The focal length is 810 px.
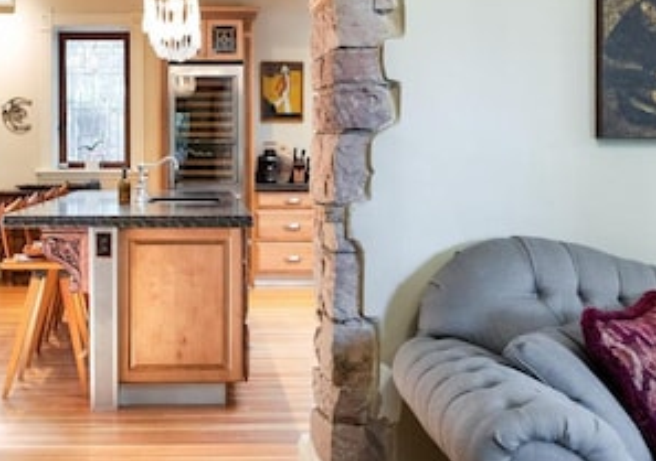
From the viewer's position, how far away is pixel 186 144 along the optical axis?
7.26m

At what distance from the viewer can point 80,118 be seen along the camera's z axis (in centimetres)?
760

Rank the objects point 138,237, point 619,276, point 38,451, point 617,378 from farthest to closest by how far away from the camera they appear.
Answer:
point 138,237 → point 38,451 → point 619,276 → point 617,378

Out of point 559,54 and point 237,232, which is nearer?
point 559,54

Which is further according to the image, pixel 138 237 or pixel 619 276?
pixel 138 237

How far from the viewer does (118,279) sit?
3818mm

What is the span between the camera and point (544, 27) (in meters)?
2.54

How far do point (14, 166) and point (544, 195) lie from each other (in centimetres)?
613

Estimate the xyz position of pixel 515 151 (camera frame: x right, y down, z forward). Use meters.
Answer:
(0.56, -0.24, 2.56)

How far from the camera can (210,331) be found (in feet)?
12.8

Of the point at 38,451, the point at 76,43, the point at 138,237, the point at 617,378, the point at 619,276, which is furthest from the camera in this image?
the point at 76,43

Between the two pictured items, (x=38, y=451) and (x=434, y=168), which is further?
(x=38, y=451)

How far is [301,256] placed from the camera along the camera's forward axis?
7256 mm

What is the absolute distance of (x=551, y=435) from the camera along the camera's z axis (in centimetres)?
157

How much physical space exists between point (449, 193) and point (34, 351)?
2974 millimetres

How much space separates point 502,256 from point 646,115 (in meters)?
0.66

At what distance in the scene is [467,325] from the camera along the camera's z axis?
2.30 meters

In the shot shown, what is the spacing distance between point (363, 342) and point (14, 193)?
5737mm

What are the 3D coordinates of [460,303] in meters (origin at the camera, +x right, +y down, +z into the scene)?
(0.36, 0.20, 2.32)

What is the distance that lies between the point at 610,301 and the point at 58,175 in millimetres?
6134

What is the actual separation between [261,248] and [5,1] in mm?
3327

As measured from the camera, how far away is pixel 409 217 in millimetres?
2503

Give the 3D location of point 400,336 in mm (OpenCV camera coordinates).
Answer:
(211, 318, 2516)
